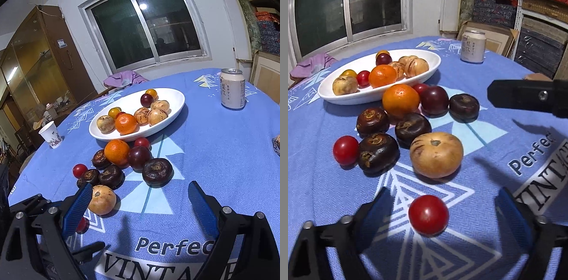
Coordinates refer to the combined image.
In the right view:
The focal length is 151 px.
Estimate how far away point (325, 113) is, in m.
0.201
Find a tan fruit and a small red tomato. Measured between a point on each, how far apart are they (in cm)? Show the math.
Tan fruit: at (436, 154), depth ≈ 11.6 cm
Small red tomato: at (428, 214), depth ≈ 9.2 cm
Offset in the image plane ≈ 4.0 cm
Depth offset = 11.6 - 9.2 = 2.4 cm
Total distance = sqrt(offset in the image plane^2 + depth offset^2) = sqrt(4.0^2 + 2.4^2) = 4.7 cm
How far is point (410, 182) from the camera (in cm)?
13.4
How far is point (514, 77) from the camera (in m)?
0.309
